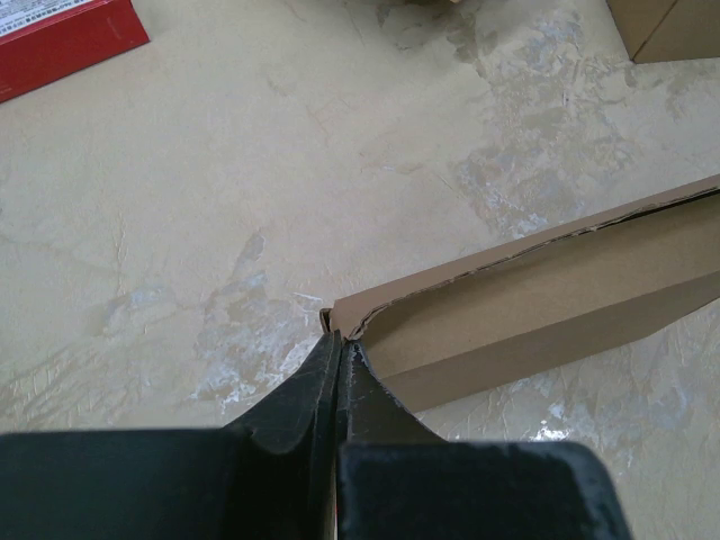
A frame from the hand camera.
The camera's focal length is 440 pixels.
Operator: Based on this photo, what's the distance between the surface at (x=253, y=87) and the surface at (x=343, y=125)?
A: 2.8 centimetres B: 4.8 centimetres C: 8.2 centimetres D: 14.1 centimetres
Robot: C
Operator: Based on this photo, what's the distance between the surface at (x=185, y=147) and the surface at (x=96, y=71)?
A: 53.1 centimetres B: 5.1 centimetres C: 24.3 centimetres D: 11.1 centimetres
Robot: D
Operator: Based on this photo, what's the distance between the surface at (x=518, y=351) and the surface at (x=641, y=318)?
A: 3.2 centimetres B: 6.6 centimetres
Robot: B
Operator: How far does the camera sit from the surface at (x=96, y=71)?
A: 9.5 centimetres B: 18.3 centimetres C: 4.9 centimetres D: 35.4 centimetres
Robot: D
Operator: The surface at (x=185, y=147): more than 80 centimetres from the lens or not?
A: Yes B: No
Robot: B
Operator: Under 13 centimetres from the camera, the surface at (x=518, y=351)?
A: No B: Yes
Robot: A
